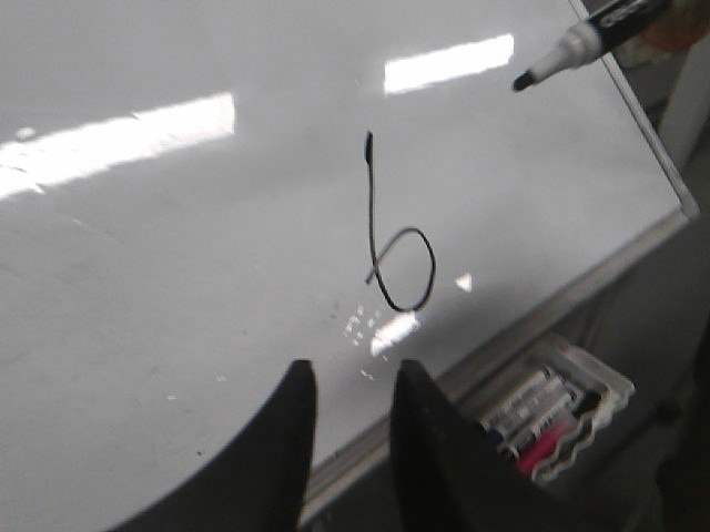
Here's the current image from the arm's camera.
the spot at [530, 205] depth value (centimetres)	43.1
farther from viewpoint the spot at [78, 256] vs the spot at [361, 392]	spot at [361, 392]
estimated depth of the spot at [499, 323] (centimetres)	37.5
